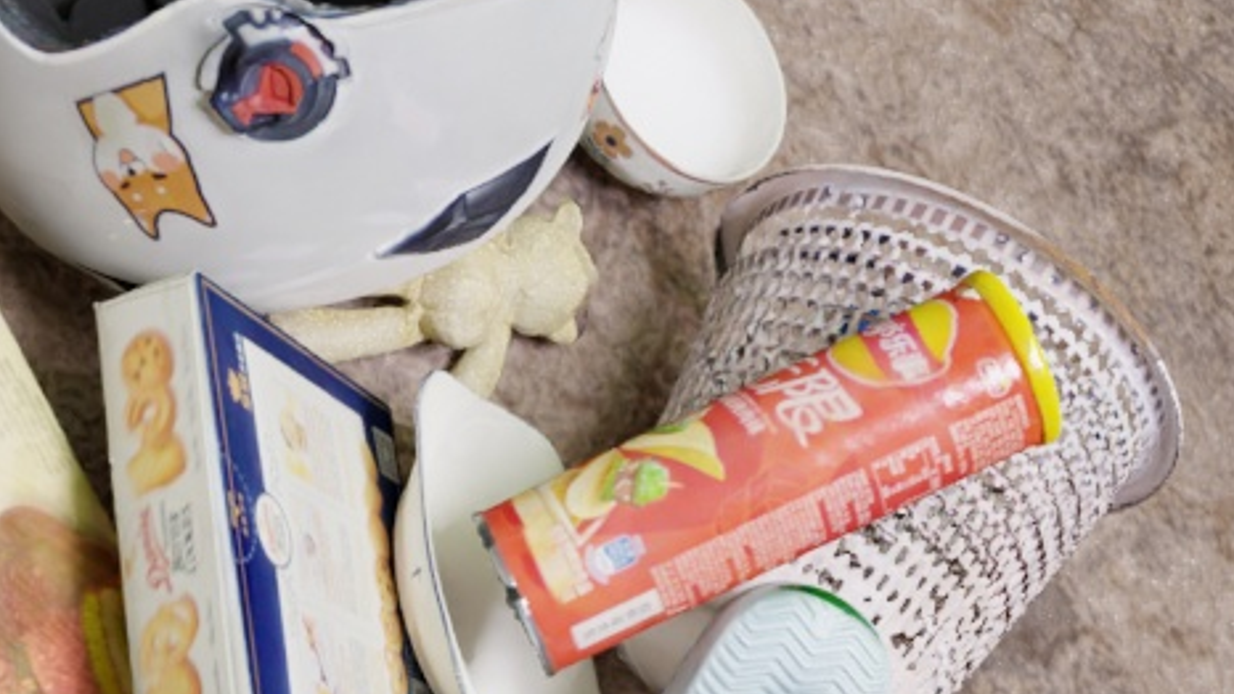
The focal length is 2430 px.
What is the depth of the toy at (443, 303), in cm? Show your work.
Edge pixels: (282, 331), (582, 210)
Physical size across the line of sight: about 13.8 cm
Size in the image = sqrt((582 - 282)^2 + (331 - 210)^2) = 323 px
Distance from the camera = focal length * physical size / size in the image = 2430 * 13.8 / 323 = 103.8 cm
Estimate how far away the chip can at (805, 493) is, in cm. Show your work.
Edge pixels: (508, 598), (1039, 345)
Physical size across the line of sight: about 22.1 cm
Size in the image = sqrt((1039 - 508)^2 + (598 - 345)^2) = 588 px
Distance from the camera = focal length * physical size / size in the image = 2430 * 22.1 / 588 = 91.3 cm
